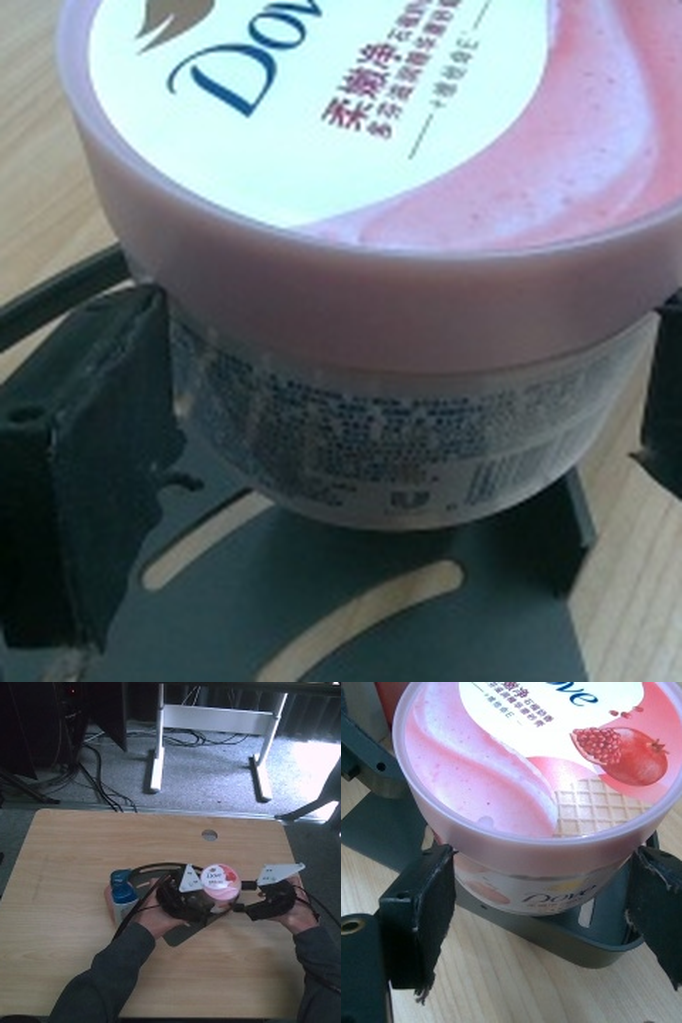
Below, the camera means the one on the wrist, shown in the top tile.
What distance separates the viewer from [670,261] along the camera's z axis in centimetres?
8.0

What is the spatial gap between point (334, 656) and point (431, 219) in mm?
139

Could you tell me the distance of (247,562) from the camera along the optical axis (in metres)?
0.194

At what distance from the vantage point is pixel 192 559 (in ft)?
0.645

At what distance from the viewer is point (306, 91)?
0.081 metres

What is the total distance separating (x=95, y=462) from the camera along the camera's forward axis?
0.075m

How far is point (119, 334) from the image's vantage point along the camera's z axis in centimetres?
8.4

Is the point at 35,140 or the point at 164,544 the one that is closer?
the point at 164,544

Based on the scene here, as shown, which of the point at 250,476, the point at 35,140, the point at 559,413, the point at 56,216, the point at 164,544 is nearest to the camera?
the point at 559,413

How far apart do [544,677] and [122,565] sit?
0.409 ft

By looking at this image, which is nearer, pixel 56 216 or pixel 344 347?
pixel 344 347

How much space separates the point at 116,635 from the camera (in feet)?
0.613

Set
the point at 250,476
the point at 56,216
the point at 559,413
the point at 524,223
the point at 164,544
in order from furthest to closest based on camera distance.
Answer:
1. the point at 56,216
2. the point at 164,544
3. the point at 250,476
4. the point at 559,413
5. the point at 524,223

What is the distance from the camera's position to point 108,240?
0.877 ft

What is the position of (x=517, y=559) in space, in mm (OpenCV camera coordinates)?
(44, 54, 189)

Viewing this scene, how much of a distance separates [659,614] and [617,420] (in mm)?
52

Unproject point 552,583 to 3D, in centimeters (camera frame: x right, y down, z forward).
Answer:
(5.1, 5.9, 18.4)

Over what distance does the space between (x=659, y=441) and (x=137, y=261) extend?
0.071 metres

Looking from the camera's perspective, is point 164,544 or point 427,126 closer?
point 427,126

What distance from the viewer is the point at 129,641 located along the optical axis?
0.186 metres

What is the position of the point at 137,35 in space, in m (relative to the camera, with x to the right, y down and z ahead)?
(-0.024, -0.035, 0.085)

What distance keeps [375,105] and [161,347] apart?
1.53 inches

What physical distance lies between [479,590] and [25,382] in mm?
140
